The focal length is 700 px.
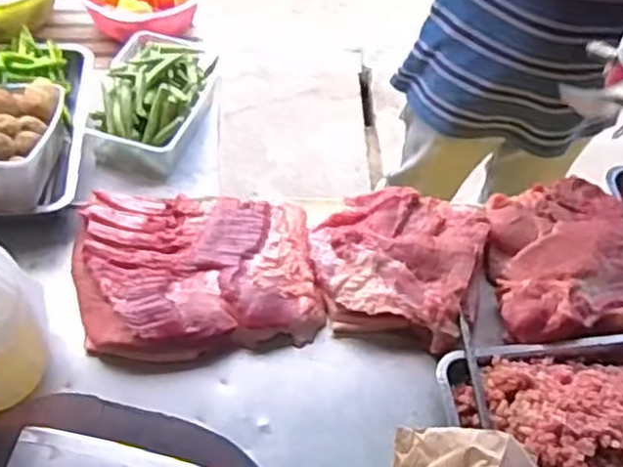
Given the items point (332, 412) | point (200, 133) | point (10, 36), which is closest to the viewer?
point (332, 412)

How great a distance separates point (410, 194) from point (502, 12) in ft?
1.08

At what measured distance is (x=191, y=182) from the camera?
3.684ft

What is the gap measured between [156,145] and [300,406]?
1.520 ft

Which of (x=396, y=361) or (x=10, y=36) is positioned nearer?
(x=396, y=361)

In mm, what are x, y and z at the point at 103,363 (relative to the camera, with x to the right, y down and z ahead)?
(-271, 172, 898)

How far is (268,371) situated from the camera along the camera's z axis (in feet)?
2.97

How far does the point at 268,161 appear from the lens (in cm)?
224.8

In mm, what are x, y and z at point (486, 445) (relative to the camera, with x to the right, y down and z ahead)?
(183, 224, 710)

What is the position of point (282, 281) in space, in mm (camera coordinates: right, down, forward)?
(-40, 70, 948)

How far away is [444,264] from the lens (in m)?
0.94

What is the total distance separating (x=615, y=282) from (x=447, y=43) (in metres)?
0.49

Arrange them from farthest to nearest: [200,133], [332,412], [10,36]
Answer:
1. [10,36]
2. [200,133]
3. [332,412]

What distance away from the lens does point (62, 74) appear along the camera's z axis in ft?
3.94

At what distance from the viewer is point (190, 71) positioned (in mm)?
1167

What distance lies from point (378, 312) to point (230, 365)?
0.678 feet

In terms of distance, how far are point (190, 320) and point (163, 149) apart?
1.004 feet

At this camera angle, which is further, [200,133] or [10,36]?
[10,36]

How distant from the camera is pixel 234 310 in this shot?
0.92 meters

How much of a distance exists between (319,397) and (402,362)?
0.12 metres

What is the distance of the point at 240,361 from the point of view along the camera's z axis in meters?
0.91

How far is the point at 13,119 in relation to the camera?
39.90 inches
